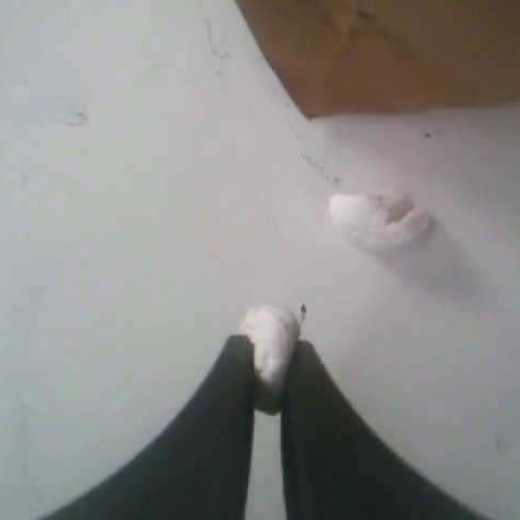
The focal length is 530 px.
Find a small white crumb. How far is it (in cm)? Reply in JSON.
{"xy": [381, 222], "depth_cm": 16.3}
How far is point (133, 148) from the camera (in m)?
0.169
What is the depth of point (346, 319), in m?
0.166
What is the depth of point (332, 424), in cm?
8.3
